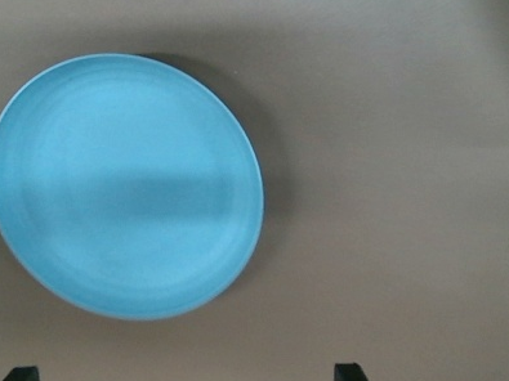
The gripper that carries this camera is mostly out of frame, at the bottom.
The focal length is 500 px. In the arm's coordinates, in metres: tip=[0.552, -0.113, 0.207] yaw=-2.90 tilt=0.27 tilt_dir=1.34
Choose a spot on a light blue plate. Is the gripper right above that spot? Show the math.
Light blue plate: at (125, 180)
Spot straight below the gripper: (239, 176)
Offset right in the picture ≈ -0.084 m
Offset up in the picture ≈ -0.007 m
Picture right, in the arm's axes = (cos(yaw), sin(yaw)) = (cos(-2.90), sin(-2.90)) = (-0.971, -0.239)
Picture up, in the arm's axes = (-sin(yaw), cos(yaw)) = (0.239, -0.971)
Move = offset right × picture right + offset up × picture up = -0.084 × (-0.971, -0.239) + (-0.007) × (0.239, -0.971) = (0.080, 0.027) m
Target = tip + move = (0.552, -0.113) + (0.080, 0.027) = (0.632, -0.086) m
Length of the move = √(0.080² + 0.027²) = 0.084 m
Lined up (within 0.02 m)? 0.084 ≥ 0.02, so no
